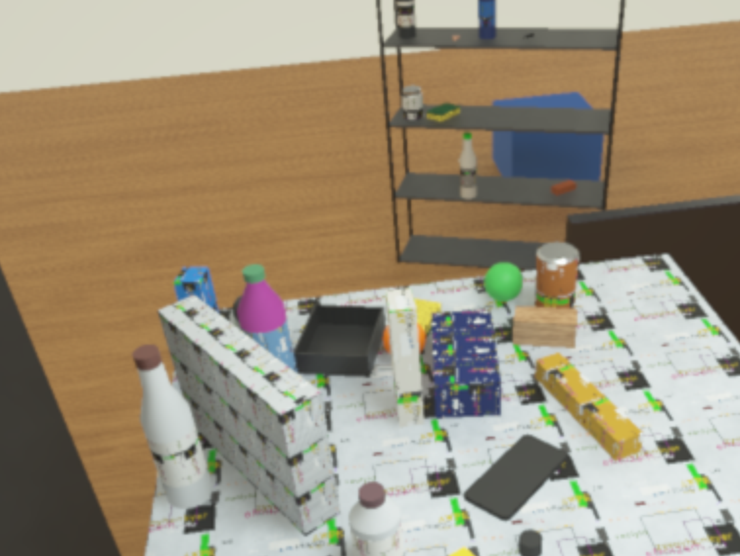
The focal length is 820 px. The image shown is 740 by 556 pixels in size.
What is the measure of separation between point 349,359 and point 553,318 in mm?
327

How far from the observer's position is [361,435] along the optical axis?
1.145 meters

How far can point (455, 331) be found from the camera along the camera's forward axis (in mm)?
1235

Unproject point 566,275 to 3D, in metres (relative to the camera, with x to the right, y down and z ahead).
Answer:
(0.312, -0.002, 1.288)

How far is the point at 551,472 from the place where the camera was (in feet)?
3.397

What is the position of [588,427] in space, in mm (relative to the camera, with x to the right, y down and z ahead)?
(302, 208, 1100)

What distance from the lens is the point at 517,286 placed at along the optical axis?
137.7 centimetres

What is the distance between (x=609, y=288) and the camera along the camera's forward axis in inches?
55.84

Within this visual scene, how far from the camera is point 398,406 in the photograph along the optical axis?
113.1cm

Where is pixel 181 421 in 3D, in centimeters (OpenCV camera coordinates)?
(-22.8, 17.7, 99.3)

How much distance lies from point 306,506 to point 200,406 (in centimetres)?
23.6

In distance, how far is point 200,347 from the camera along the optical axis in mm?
1016

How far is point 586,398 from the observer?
1.115 metres

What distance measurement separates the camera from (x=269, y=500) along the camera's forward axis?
3.438ft
